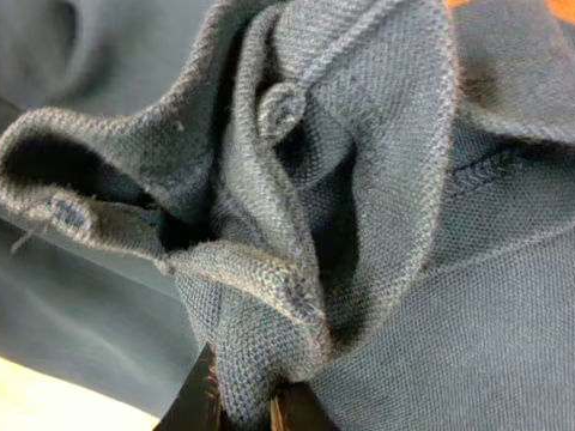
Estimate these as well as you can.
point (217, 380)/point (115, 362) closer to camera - point (217, 380)
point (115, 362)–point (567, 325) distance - 7.9 inches
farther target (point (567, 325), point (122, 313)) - point (122, 313)
